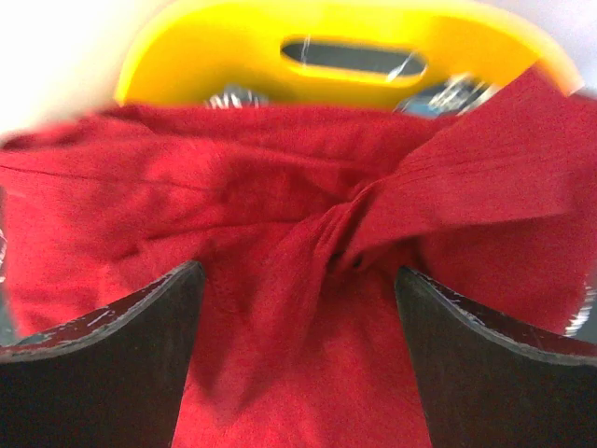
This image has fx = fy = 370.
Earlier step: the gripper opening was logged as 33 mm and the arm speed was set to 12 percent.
Say whether the arm needs to shift left or right to align with the yellow bin at pixel (354, 28). Tell me briefly.
Easy: right.
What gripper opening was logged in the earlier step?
33 mm
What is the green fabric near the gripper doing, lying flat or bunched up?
The fabric is red, not green, and it's bunched up.
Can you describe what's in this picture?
A crumpled red cloth is close to the camera between two dark gripper jaws, with a yellow plastic container that has a handle slot behind it.
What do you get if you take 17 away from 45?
Taking 17 away from 45 leaves 28.
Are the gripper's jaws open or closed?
They are open.
